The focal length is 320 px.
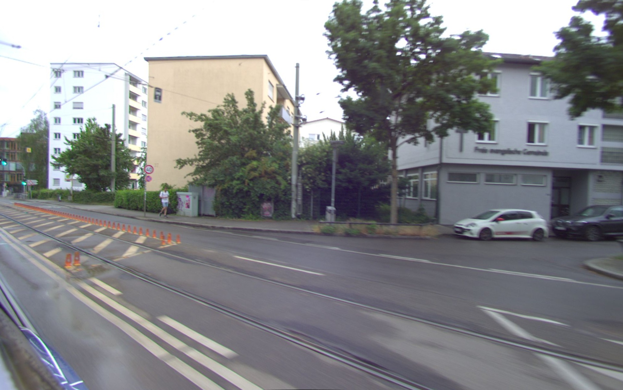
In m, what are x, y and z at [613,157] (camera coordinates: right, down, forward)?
(19.42, -2.25, 20.52)

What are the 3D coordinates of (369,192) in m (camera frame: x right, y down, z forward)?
(4.01, -0.09, 20.62)

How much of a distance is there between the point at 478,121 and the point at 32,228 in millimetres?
19311

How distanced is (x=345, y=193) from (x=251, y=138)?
685 cm

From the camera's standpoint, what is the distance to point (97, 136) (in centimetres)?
3693

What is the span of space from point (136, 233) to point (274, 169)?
8323 mm

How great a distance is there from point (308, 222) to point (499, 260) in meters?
10.7

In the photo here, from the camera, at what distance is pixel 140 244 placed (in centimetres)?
1004

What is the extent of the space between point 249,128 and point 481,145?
14.4 m

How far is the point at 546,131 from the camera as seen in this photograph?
65.0 ft

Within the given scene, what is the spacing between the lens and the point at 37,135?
60813 mm

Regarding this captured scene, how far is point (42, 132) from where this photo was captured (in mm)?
62204

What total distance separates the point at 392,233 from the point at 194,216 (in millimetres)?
13165

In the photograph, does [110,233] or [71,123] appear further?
[71,123]

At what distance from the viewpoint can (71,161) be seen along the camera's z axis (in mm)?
41256

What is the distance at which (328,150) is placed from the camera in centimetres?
1999

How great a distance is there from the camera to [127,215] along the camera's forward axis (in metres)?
22.0

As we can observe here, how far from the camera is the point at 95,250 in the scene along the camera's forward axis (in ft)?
29.0

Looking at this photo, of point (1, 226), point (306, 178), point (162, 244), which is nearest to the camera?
point (162, 244)

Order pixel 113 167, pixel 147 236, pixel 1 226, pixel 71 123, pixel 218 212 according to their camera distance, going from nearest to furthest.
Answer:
pixel 147 236, pixel 1 226, pixel 218 212, pixel 113 167, pixel 71 123

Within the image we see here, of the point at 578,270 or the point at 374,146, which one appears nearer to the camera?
the point at 578,270

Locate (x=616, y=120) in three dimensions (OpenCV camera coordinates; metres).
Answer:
(19.24, -4.45, 20.08)

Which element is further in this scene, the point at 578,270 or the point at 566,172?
the point at 566,172
